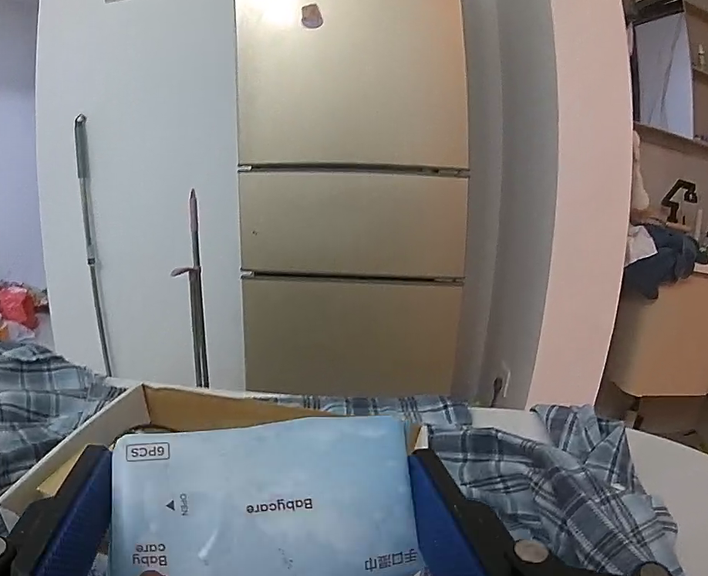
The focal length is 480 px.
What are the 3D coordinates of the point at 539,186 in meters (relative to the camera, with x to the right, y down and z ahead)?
(0.529, -0.286, 1.245)

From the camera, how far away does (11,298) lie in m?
2.388

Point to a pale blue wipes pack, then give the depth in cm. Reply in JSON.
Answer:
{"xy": [257, 509], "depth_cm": 9.6}

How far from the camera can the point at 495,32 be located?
1455mm

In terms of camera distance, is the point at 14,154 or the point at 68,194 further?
the point at 14,154

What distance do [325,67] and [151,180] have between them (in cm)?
86.2

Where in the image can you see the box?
(103,432)

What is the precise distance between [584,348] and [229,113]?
4.343 ft

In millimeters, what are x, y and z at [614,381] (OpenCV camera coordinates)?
(834, 263, 1314)

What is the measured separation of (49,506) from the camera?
0.074m

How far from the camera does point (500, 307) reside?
1564mm

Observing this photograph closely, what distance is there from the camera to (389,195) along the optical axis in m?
1.054

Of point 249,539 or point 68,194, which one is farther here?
point 68,194

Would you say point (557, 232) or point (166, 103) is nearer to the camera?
point (557, 232)

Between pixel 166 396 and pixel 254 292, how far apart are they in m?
0.741

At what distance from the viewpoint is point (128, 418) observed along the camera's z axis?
34.7 centimetres

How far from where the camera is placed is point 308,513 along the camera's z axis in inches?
3.86

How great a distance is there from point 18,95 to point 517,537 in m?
3.883

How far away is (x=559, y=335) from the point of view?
1217 mm
